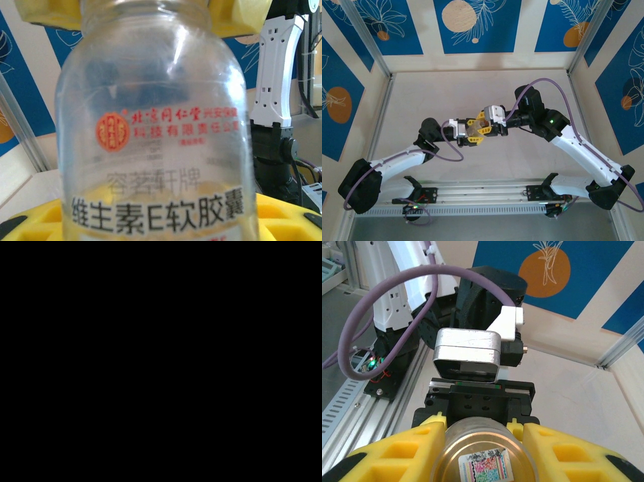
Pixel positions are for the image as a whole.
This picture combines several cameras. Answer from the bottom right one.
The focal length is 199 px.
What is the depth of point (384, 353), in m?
0.42
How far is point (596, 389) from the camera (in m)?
0.69
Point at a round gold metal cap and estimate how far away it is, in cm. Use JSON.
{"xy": [485, 452], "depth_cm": 7.3}
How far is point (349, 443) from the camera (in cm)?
37.4
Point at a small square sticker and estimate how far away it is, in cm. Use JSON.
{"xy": [484, 464], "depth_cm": 7.2}
